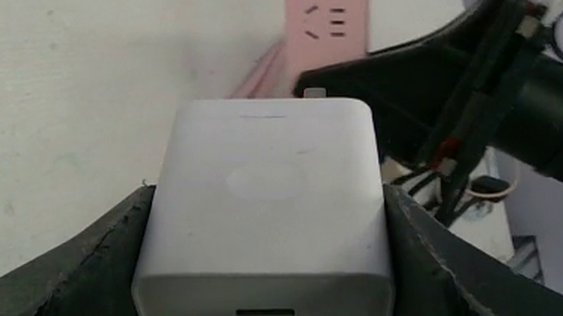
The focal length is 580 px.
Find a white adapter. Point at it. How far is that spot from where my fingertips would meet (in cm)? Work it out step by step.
Where the fingertips would meet: at (272, 195), depth ≈ 14.8 cm
White adapter: at (267, 258), depth ≈ 11.4 cm
Ahead = object depth - fingertip depth = 11.4 - 14.8 = -3.4 cm
Right of the fingertips ≈ 0.1 cm
Down from the fingertips ≈ 0.7 cm
Straight-line distance = √(ahead² + right² + down²) = √((-3.4)² + 0.1² + 0.7²) = 3.5 cm
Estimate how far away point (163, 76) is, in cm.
36.5
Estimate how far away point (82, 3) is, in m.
0.331
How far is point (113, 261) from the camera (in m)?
0.102
